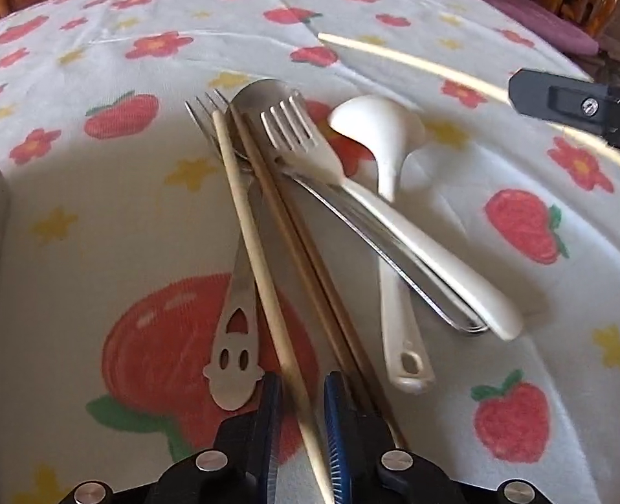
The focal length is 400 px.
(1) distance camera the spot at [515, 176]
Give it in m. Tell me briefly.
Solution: Depth: 0.207 meters.
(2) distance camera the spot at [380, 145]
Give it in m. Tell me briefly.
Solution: Depth: 0.179 meters.
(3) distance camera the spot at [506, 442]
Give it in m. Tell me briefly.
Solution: Depth: 0.119 meters.
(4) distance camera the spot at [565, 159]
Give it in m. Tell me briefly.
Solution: Depth: 0.229 meters.
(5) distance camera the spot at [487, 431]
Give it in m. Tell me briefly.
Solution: Depth: 0.122 meters.
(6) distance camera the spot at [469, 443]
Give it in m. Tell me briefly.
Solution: Depth: 0.119 meters.
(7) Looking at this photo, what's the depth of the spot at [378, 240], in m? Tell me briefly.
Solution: The camera is 0.162 meters from the spot at [378, 240].
